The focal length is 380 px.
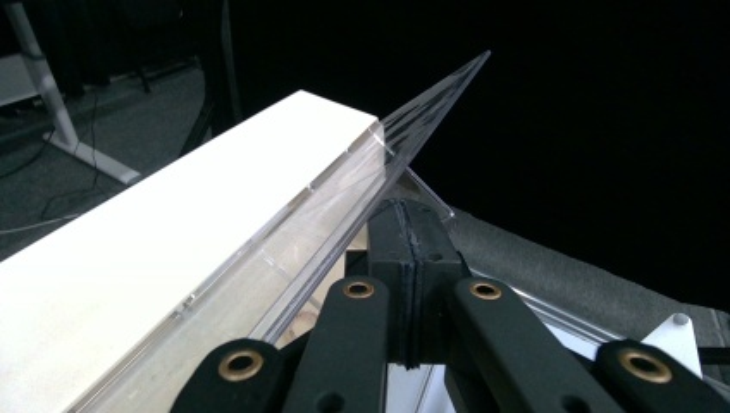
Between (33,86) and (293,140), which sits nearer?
(293,140)

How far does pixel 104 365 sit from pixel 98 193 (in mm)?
1641

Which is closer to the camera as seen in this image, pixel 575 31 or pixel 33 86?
pixel 575 31

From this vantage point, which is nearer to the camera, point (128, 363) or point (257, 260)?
point (128, 363)

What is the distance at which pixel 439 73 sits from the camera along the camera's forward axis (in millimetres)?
1079

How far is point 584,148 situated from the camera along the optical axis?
108.7cm

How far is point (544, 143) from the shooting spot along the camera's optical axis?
1.129 meters

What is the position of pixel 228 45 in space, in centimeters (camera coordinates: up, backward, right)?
(55.8, -128.5, -47.4)

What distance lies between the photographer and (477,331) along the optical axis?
0.062 metres

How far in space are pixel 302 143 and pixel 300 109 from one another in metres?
0.041

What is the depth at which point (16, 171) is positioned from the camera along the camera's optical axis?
1.455m

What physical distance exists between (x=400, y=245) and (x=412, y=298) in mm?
14

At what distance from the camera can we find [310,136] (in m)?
0.230

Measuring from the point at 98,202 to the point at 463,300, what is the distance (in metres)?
1.692

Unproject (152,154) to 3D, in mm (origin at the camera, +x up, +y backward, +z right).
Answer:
(241, -1695, -971)

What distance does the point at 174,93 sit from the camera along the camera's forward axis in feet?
6.891

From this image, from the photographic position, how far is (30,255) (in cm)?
13.8
